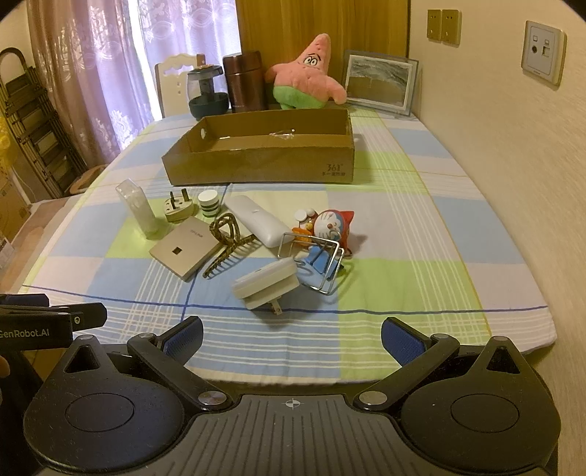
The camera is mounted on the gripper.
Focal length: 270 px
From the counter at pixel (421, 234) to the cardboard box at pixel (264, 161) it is 260 millimetres.
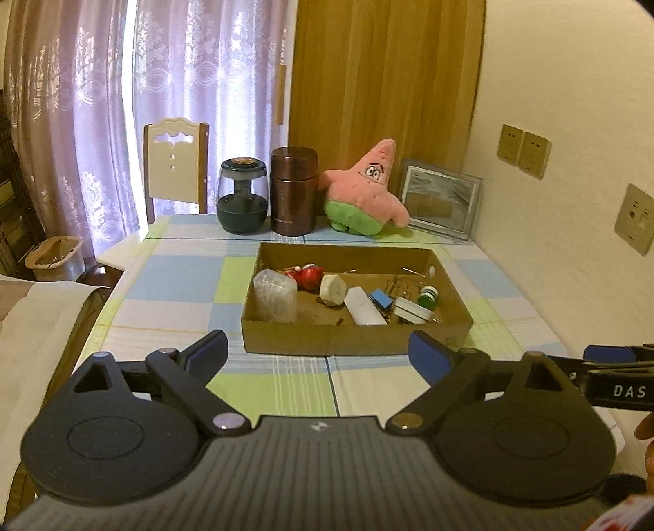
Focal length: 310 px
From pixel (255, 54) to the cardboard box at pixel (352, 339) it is 1407 millimetres.
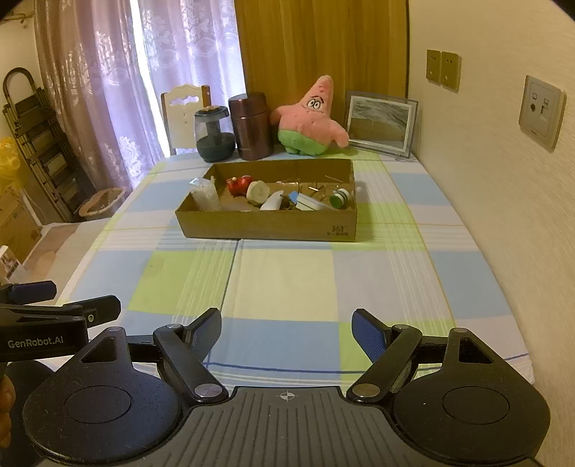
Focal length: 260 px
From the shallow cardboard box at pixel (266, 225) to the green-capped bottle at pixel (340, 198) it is 163 millimetres.
